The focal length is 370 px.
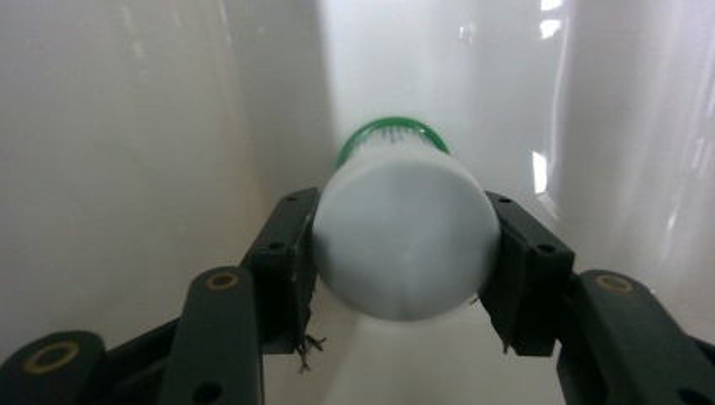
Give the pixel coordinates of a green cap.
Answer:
[370, 130]

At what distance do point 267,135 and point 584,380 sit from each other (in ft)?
0.37

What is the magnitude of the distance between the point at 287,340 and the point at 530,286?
0.05 meters

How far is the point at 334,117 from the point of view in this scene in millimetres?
128

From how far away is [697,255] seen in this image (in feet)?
0.47

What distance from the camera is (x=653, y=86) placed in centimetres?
11.9

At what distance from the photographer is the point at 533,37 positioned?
11.5 centimetres

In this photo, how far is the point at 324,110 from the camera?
0.13 metres

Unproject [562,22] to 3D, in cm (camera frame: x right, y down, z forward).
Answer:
(6.4, -5.6, 11.3)

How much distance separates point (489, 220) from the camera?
7.8cm

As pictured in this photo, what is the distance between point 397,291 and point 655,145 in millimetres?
113

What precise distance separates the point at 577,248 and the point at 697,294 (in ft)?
0.19

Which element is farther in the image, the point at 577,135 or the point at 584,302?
the point at 577,135

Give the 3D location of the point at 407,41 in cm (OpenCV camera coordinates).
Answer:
(1.6, -5.1, 11.7)

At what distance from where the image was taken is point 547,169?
13.2 cm

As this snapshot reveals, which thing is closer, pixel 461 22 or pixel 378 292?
pixel 378 292

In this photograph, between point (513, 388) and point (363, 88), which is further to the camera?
point (513, 388)

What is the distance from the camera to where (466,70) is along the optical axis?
11.9 centimetres
